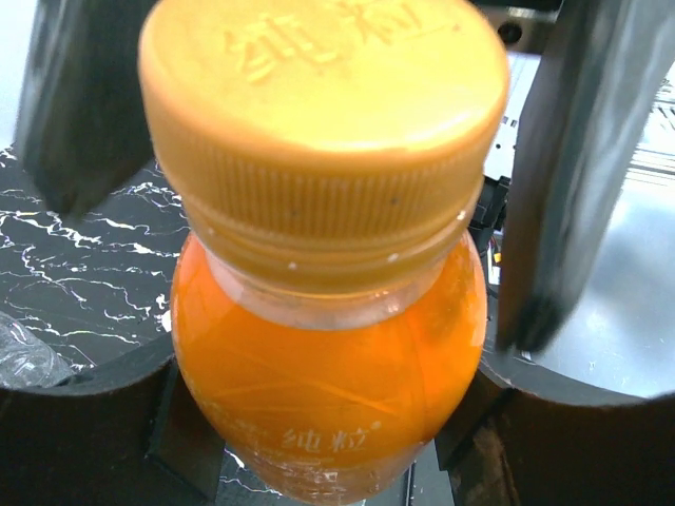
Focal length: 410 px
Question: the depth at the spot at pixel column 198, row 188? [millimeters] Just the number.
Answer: 48

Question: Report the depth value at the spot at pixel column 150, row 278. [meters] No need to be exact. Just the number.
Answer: 0.54

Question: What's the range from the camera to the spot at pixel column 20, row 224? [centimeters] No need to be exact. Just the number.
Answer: 59

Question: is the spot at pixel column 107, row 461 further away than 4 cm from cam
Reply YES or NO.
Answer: YES.

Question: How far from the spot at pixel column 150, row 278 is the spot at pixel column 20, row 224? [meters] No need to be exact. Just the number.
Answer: 0.23

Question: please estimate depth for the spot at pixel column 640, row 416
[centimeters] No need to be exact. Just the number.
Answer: 4

